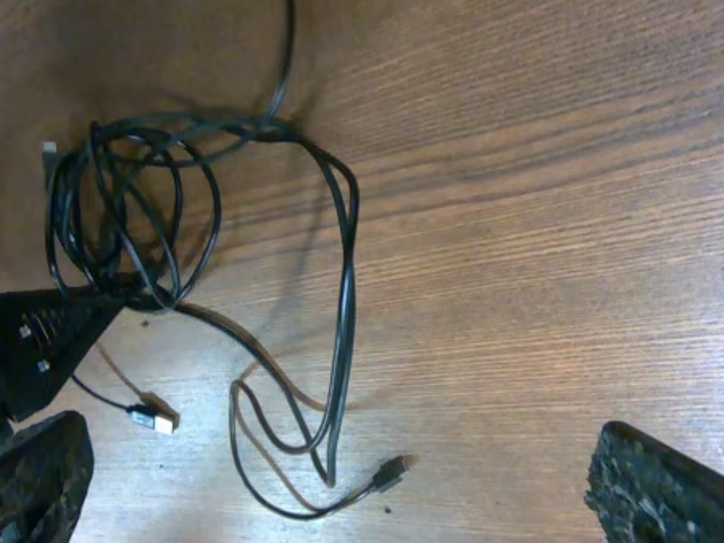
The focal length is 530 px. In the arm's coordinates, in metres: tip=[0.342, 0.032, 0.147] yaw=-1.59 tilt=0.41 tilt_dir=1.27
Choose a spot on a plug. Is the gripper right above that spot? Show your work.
Plug: at (149, 416)
Where the gripper would land: (484, 229)
Gap right in the image ≈ -0.212 m
Gap up in the image ≈ -0.158 m
Image right, in the arm's axes = (cos(yaw), sin(yaw)) = (cos(-1.59), sin(-1.59)) = (-0.019, -1.000)
Image up, in the arm's axes = (-sin(yaw), cos(yaw)) = (1.000, -0.019)
Move = gap right × image right + gap up × image up = -0.212 × (-0.019, -1.000) + (-0.158) × (1.000, -0.019) = (-0.154, 0.215) m
Goal = tip + move = (0.342, 0.032) + (-0.154, 0.215) = (0.188, 0.247) m
Distance to move = √((-0.154)² + 0.215²) = 0.264 m
Lined up (within 0.02 m)? 0.264 ≥ 0.02, so no
